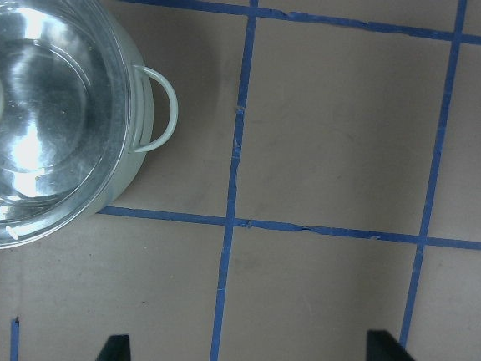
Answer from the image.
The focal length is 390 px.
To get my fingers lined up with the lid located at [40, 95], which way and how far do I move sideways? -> Left: 19.0 cm.
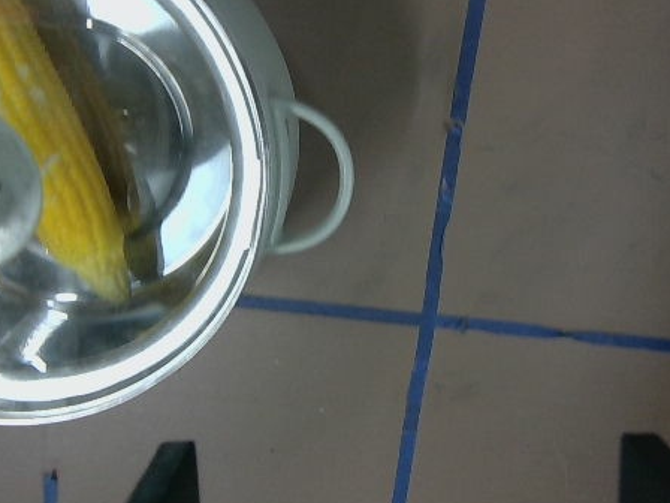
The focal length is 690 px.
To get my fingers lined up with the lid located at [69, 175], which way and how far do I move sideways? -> Left: 15.4 cm.
